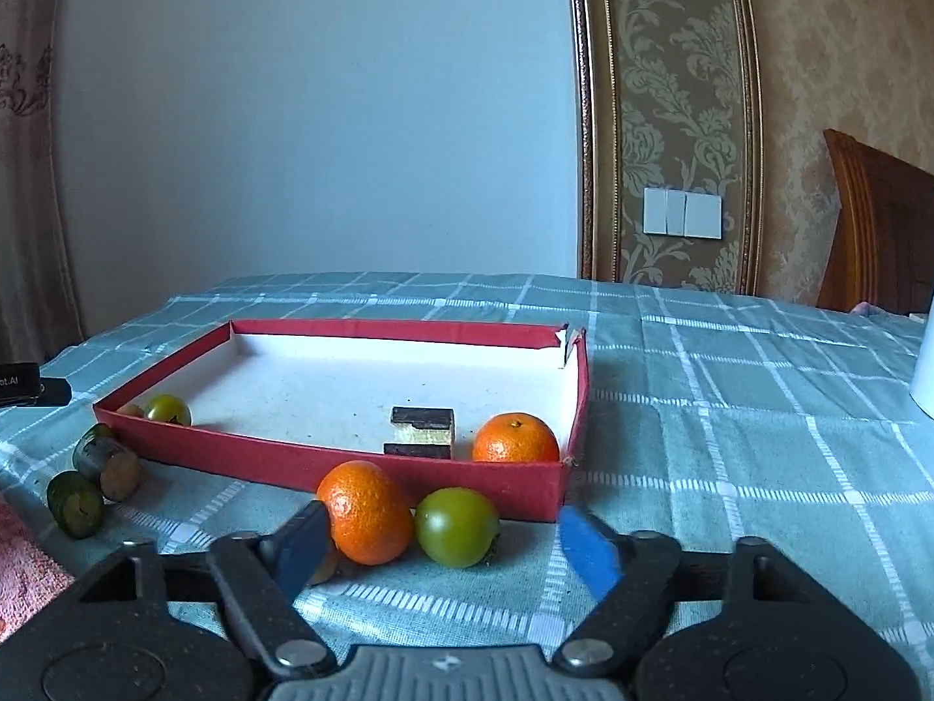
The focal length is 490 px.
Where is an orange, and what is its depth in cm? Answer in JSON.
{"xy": [516, 438], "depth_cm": 23.2}
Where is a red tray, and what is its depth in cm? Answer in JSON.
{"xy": [287, 465], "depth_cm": 24.2}
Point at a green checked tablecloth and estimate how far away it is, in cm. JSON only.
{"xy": [744, 428], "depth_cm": 28.8}
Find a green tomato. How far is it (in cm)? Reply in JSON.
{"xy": [169, 409], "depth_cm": 28.2}
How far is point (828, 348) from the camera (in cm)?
41.9
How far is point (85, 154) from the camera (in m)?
0.842
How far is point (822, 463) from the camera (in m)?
0.242
